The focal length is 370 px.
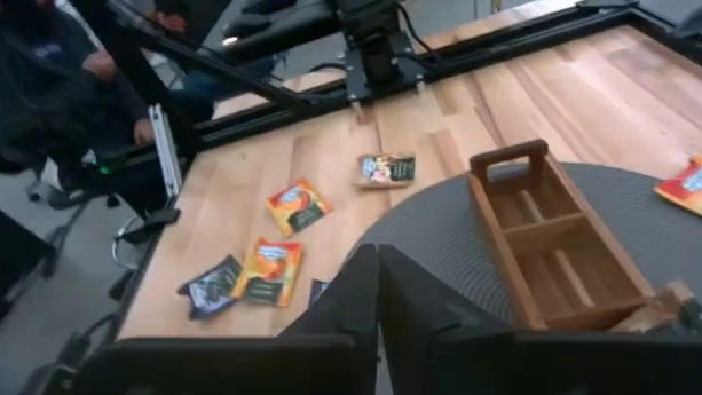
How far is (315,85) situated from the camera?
0.71m

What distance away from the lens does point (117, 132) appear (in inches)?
54.09

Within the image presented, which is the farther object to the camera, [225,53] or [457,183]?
[225,53]

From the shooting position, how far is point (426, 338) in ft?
0.21

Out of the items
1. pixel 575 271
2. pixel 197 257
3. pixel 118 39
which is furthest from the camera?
pixel 118 39

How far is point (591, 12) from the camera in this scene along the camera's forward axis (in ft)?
1.89

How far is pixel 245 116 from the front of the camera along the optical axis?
2.227ft

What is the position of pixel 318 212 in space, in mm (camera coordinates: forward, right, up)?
(459, -40, -18)

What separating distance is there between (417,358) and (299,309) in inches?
12.50

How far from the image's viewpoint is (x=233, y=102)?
2.547 feet

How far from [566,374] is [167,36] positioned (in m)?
0.66

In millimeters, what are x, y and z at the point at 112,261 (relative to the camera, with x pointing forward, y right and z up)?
(1898, -1243, -335)

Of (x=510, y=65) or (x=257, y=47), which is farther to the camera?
(x=257, y=47)

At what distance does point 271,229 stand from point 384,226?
146 mm

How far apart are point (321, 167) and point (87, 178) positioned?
506 mm

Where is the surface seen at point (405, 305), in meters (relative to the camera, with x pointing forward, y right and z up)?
(0.075, 0.011, -0.022)

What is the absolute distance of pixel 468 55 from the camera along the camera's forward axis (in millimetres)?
597

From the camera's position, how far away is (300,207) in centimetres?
47.1

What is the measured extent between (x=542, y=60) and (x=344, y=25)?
0.30m

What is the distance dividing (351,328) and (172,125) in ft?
2.17

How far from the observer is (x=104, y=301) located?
1.70 meters

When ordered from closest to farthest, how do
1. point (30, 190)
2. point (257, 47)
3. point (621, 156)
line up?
point (621, 156) → point (257, 47) → point (30, 190)
